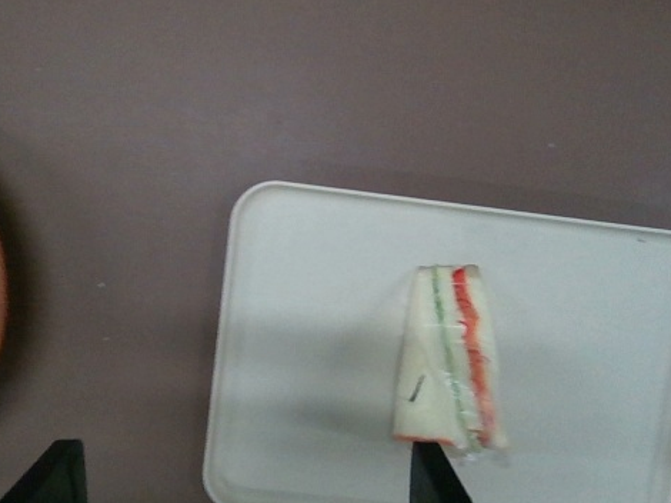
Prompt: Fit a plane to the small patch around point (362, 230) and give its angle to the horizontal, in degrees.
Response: 1 deg.

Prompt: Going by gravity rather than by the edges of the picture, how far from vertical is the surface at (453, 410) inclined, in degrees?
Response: 51 deg.

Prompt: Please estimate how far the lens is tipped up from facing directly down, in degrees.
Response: 5 deg.

